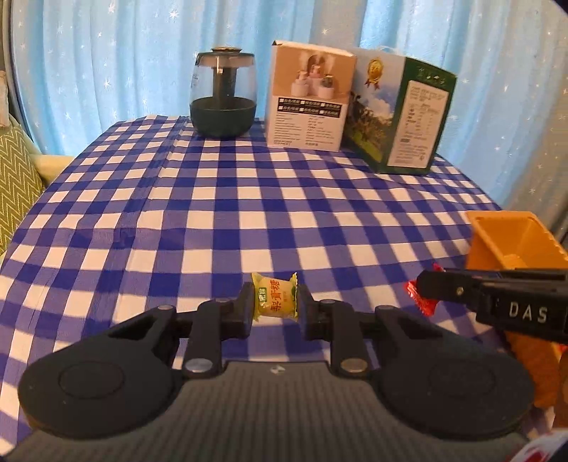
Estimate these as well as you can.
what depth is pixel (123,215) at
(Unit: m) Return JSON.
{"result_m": 0.274}

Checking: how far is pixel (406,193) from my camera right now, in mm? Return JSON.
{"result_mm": 379}

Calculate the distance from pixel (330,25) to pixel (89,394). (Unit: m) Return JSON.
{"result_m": 0.693}

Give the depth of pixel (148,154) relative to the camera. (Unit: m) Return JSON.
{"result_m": 0.396}

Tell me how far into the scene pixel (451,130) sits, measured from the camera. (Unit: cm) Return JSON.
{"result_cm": 68.0}

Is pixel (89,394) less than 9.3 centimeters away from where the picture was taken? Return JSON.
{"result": true}

